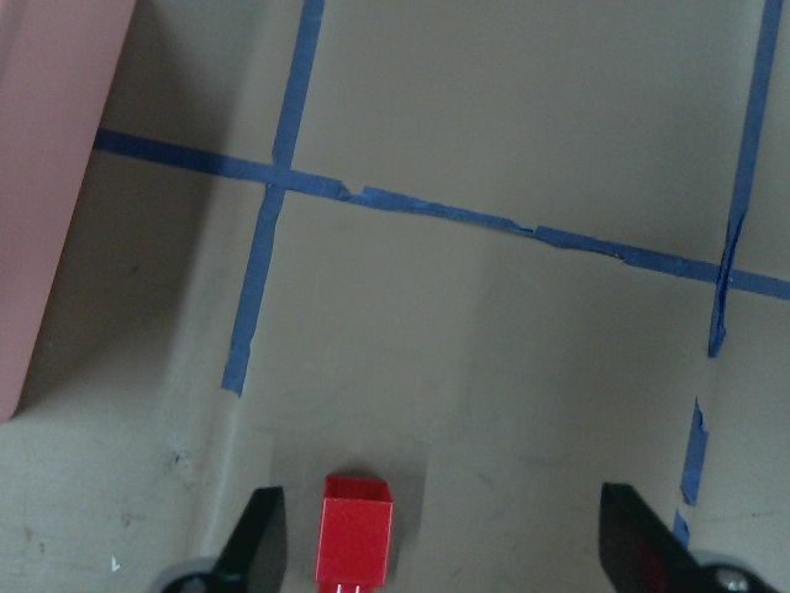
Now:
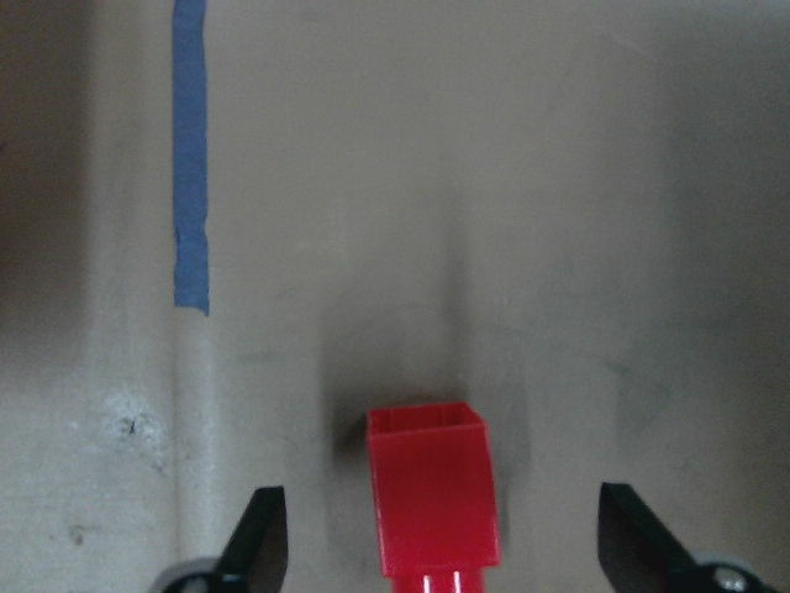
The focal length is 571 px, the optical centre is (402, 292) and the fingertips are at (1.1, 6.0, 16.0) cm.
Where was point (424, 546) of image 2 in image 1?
[342, 567]
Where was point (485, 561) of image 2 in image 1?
[376, 584]
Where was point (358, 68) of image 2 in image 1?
[364, 264]
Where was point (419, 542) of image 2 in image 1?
[339, 564]
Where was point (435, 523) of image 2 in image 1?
[351, 555]
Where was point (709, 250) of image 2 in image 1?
[555, 417]
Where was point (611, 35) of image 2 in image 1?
[522, 274]
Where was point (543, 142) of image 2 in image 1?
[468, 331]
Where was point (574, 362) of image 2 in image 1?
[458, 470]
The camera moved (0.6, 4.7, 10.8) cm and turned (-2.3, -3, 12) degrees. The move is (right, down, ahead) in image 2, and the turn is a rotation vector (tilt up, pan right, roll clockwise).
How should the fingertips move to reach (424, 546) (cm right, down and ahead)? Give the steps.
Same point in image 1: (342, 567)
Lens distortion: small
Corrected for the turn = (342, 567) rotated by (2.3, 3, -12) degrees = (428, 542)
Disparity in x = 428 - 424 = 4 px, too small to triangulate
Depth by eye ≈ 14.6 cm
Right of the camera = (x - centre x) * depth / focal length = (424 - 402) * 14.6 / 571 = 0.6 cm
Down from the camera = (y - centre y) * depth / focal length = (546 - 292) * 14.6 / 571 = 6.5 cm
From the fingertips = (right, down, depth) - fingertips = (0.6, 6.5, 14.6) - (1.1, 6.0, 16.0) = (-0.5, 0.5, -1.4) cm
Between the fingers? yes
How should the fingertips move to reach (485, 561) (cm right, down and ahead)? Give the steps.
Same point in image 1: (376, 584)
Lens distortion: small
Corrected for the turn = (376, 584) rotated by (2.3, 3, -12) degrees = (464, 552)
Disparity in x = 464 - 485 = -21 px
Pixels from centre = 464 - 402 = 62 px
Depth = (focal length * move right - pixels from centre * move ahead) / disparity = (571 * 0.6 - 62 * 10.8) / (-21) = (342.6 - 669.6) / (-21) = -327 / (-21) = 15.6 cm
Right of the camera = (x - centre x) * depth / focal length = (485 - 402) * 15.6 / 571 = 2.3 cm
Down from the camera = (y - centre y) * depth / focal length = (561 - 292) * 15.6 / 571 = 7.3 cm
From the fingertips = (right, down, depth) - fingertips = (2.3, 7.3, 15.6) - (1.1, 6.0, 16.0) = (1.2, 1.3, -0.4) cm
Between the fingers? maybe
